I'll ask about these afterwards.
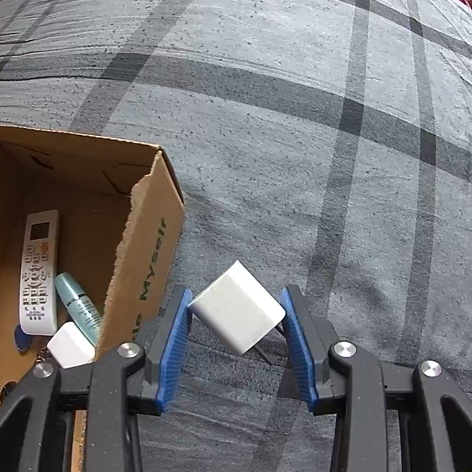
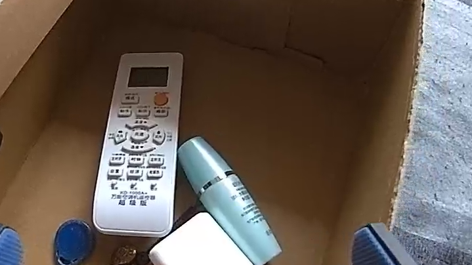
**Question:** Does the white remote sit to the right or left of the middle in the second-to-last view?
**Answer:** left

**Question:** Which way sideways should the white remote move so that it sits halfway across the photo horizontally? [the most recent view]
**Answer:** right

